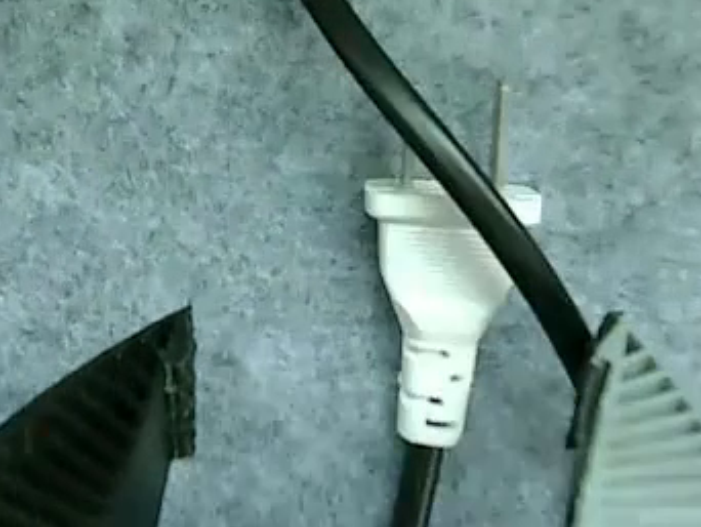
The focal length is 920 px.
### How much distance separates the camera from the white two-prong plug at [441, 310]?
13.6 centimeters

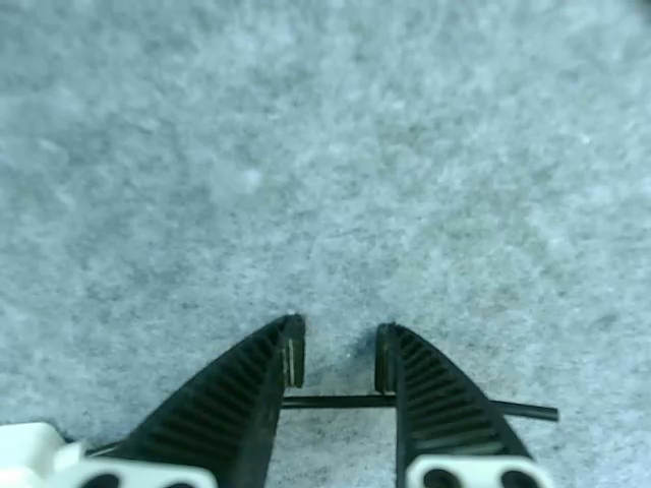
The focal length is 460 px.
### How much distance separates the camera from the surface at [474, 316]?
11.7 centimeters

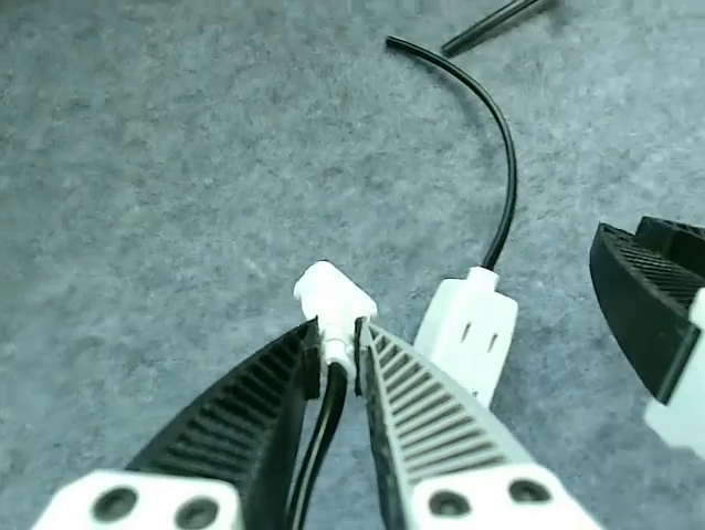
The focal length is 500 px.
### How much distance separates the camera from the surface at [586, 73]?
21.4 centimeters

